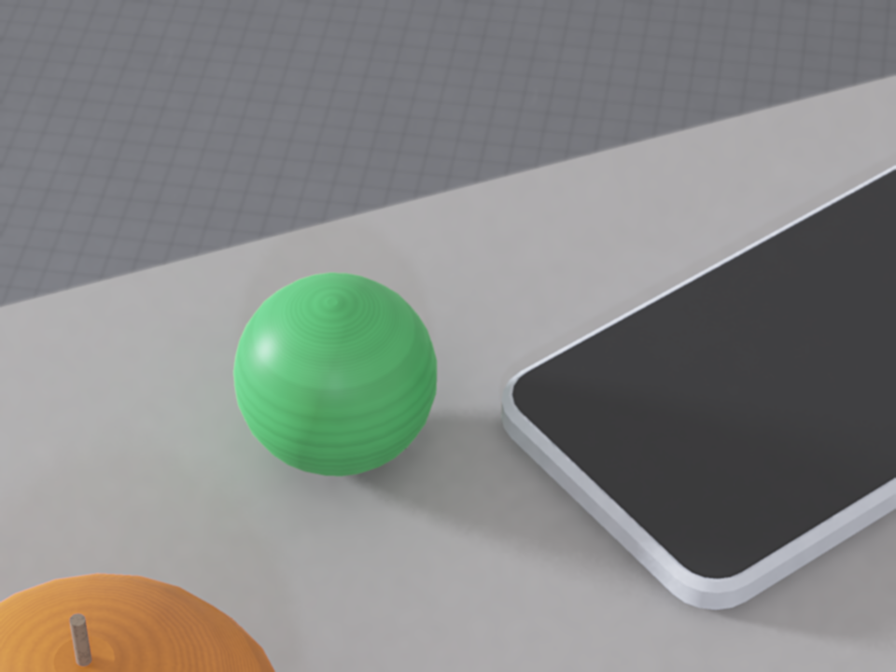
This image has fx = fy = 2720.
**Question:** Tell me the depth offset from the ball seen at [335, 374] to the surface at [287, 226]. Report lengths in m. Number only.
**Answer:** 1.613

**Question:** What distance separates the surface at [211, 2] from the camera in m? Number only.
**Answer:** 2.322

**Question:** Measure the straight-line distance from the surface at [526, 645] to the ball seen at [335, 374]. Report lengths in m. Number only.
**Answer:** 0.062

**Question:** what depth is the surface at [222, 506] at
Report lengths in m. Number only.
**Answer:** 0.535

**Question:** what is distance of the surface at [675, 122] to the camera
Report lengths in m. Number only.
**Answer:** 2.209

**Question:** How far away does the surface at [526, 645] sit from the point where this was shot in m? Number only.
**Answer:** 0.510

